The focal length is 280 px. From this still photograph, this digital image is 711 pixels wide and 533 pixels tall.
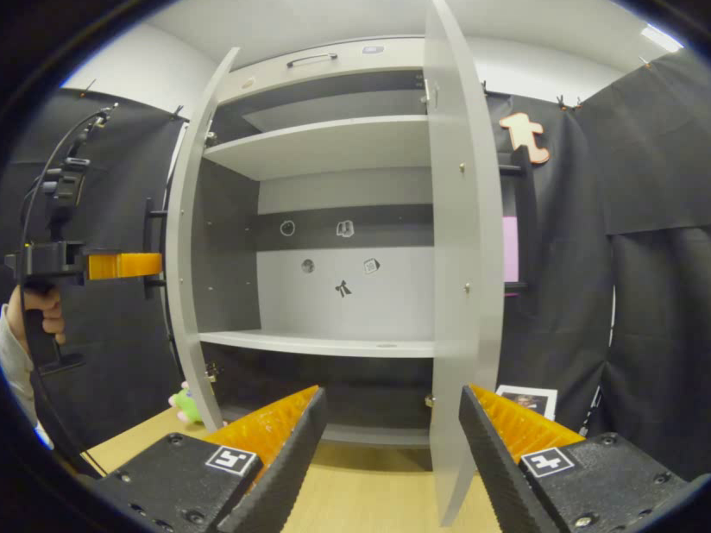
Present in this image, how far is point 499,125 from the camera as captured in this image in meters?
0.864

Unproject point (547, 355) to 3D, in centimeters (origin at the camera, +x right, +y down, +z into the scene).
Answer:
(71.8, 37.8, 80.8)

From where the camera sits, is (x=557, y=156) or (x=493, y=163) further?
(x=557, y=156)

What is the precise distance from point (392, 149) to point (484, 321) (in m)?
0.520

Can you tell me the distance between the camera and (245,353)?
65.1 centimetres

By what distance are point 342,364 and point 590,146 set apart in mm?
1360

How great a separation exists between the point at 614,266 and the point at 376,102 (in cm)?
104.1

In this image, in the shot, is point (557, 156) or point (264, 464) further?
point (557, 156)

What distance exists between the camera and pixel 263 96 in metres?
0.488

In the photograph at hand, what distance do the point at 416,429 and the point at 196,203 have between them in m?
0.717

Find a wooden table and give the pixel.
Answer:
(372, 501)

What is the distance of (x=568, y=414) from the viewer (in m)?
0.779

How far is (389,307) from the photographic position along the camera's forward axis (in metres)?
0.698

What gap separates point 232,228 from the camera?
0.648 meters

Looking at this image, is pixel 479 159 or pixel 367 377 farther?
pixel 367 377

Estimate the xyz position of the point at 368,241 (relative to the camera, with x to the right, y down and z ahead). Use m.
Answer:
(0.033, -0.074, 0.701)

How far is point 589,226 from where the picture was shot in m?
0.764

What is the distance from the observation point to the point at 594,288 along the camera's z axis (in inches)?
29.70
